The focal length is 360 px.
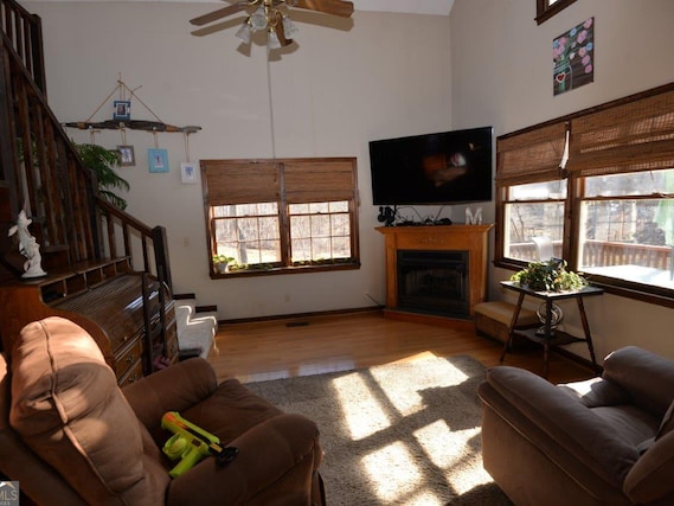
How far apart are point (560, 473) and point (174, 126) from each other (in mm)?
4733

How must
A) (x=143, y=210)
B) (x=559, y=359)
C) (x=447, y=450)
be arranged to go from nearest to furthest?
(x=447, y=450), (x=559, y=359), (x=143, y=210)

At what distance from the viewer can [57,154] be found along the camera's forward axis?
268 centimetres

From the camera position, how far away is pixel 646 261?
2.88m

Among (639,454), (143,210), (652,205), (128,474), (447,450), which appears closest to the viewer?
(128,474)

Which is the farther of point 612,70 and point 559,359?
point 559,359

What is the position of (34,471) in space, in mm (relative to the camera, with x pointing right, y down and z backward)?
(-789, 568, -920)

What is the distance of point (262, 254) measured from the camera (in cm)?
486

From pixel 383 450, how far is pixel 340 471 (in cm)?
30

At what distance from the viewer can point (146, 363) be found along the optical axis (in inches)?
102

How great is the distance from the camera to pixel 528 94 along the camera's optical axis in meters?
3.74

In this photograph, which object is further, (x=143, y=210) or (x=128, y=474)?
(x=143, y=210)

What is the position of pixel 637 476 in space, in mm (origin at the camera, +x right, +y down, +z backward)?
(899, 670, -1126)

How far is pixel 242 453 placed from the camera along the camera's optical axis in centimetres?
125

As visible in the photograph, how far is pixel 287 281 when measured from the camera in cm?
489

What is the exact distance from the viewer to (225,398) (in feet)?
6.18

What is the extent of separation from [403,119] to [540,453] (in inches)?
172

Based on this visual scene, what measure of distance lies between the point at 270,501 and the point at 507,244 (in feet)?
12.9

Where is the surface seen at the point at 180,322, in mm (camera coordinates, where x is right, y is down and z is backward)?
(-1708, 761, -3904)

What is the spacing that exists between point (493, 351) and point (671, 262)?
159 centimetres

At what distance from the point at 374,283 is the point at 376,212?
100cm

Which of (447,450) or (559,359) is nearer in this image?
(447,450)

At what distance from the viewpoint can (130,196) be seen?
4370mm
